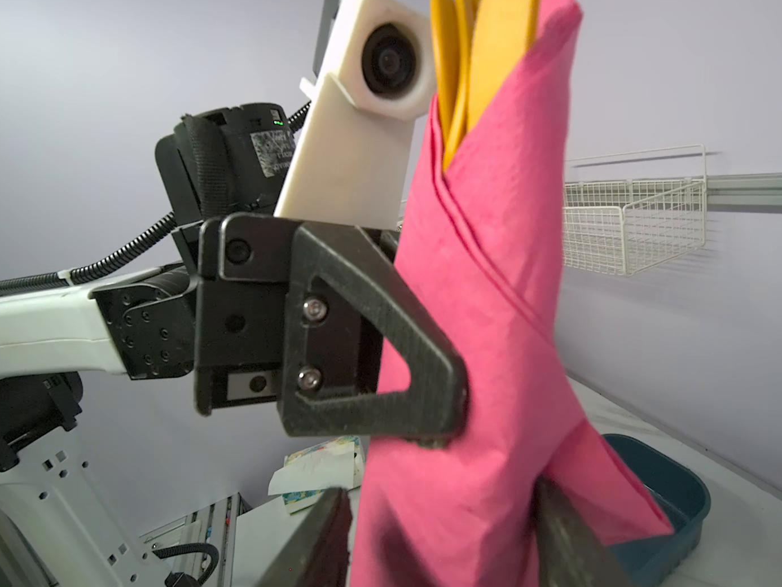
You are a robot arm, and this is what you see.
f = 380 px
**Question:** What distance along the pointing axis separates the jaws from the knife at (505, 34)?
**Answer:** About 0.020 m.

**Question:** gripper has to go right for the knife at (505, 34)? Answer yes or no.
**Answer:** Yes.

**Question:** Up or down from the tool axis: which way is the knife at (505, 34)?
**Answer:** Up.

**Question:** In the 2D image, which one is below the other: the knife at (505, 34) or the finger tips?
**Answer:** The finger tips.

